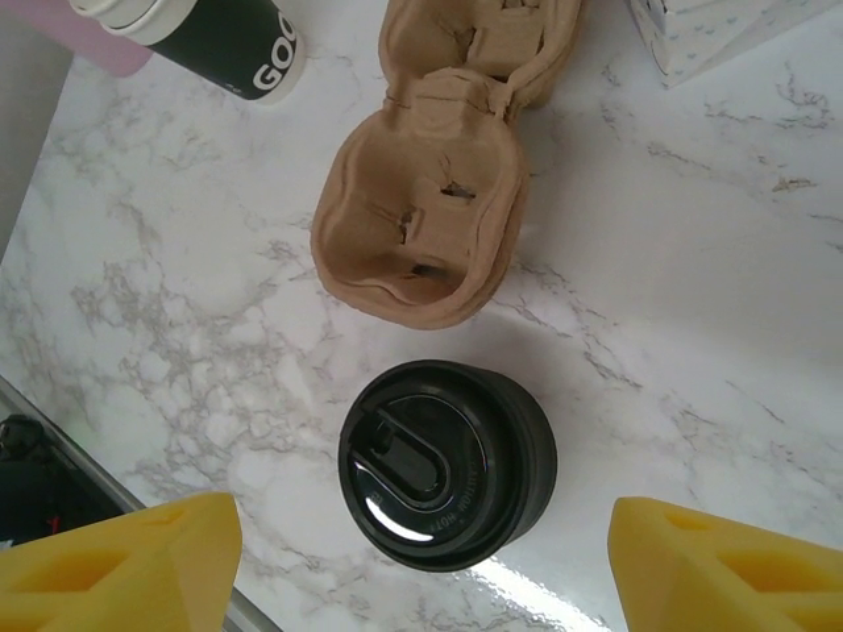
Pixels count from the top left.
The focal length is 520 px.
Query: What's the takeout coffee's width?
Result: 9.7 centimetres
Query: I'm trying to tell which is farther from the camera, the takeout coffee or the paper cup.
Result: the paper cup
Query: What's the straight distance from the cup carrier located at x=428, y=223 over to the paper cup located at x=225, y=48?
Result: 18.1 centimetres
